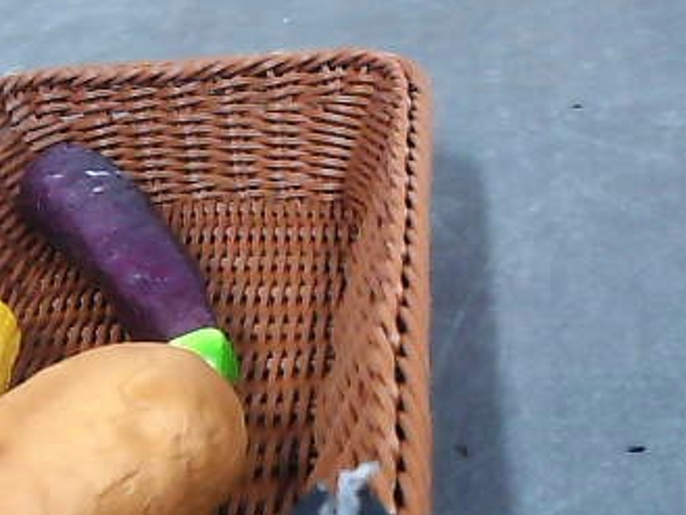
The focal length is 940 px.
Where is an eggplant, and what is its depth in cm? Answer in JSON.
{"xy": [117, 244], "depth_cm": 31.2}
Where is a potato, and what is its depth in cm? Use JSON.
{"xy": [65, 484], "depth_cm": 20.6}
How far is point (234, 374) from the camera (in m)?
0.29
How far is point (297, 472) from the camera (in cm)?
27.7
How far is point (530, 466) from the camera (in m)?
0.29
